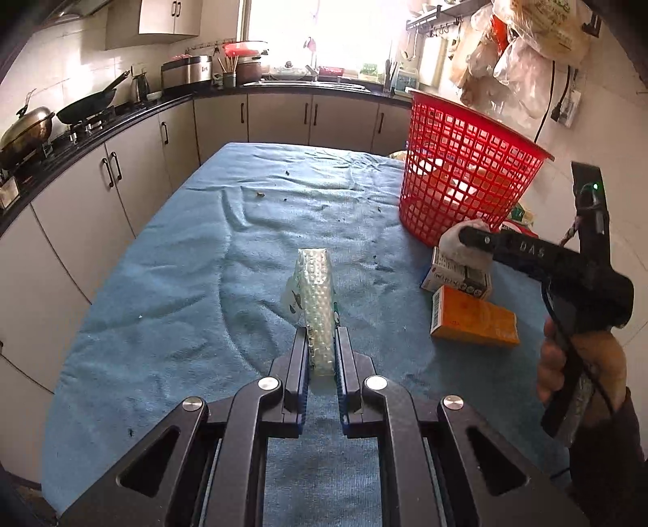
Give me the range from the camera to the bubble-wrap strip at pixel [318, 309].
11.0 centimeters
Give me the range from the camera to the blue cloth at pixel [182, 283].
21.8 centimeters
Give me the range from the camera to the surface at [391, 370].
18.6 centimeters
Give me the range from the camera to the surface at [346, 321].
21.5 centimeters
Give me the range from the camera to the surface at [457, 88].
70.8 centimeters
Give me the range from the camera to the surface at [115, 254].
76.2 centimeters
